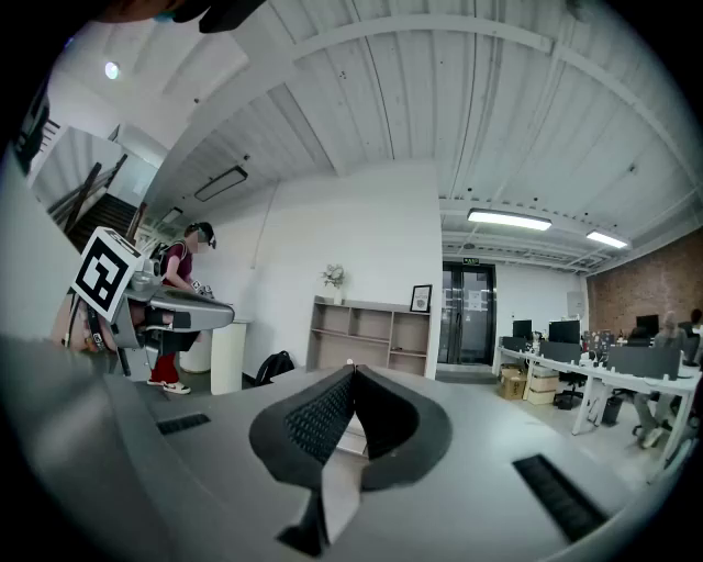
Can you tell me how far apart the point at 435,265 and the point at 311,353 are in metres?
1.24

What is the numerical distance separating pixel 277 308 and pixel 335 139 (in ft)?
6.22

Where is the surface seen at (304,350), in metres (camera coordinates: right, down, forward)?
(-0.445, 0.613, 1.413)

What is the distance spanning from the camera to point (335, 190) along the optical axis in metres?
1.73

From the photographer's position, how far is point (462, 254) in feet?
10.46

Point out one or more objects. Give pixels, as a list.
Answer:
- person [180,267]

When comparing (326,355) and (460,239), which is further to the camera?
(460,239)

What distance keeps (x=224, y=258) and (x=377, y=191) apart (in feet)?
7.56

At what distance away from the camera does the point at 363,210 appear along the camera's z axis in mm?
1553

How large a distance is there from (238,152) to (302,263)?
1.77m

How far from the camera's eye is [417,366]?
3.682 feet

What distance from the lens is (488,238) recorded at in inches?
98.96

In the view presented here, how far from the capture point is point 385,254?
1.39m

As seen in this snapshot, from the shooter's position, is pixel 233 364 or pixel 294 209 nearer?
pixel 233 364

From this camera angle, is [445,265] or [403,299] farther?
[445,265]

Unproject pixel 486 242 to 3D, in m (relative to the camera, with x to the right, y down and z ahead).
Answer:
(2.500, -0.778, 2.636)

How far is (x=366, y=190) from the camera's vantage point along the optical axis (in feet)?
5.26

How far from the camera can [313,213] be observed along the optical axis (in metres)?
1.74
